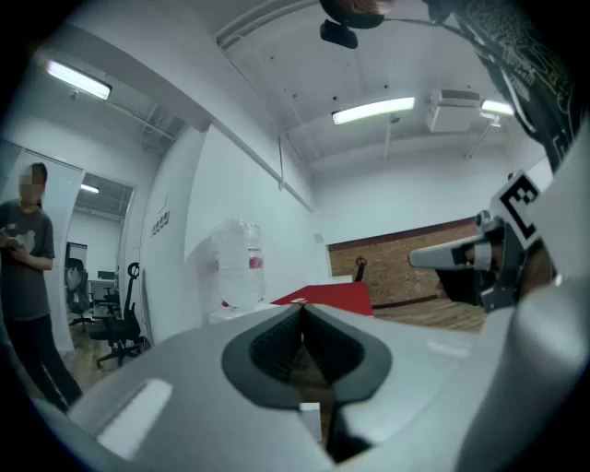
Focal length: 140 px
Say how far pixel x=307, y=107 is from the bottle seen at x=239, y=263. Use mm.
Just about 2075 mm.

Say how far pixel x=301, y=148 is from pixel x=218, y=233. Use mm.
Just about 2171 mm.

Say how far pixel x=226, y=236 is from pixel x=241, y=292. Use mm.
Just about 265 mm.

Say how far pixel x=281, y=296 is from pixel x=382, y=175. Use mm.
Just about 2634 mm.

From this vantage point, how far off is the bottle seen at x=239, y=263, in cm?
That's 58.7 cm.

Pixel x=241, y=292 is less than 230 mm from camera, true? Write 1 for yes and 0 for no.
0

